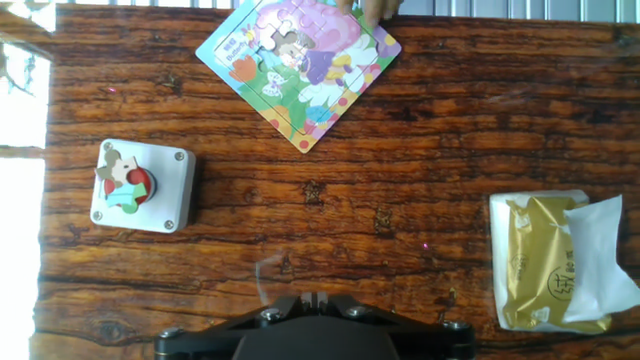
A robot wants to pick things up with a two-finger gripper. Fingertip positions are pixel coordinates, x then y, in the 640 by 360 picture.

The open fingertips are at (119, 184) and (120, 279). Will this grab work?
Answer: No

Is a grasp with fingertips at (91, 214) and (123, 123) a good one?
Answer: Yes

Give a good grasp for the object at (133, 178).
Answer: [[121, 233], [140, 129]]

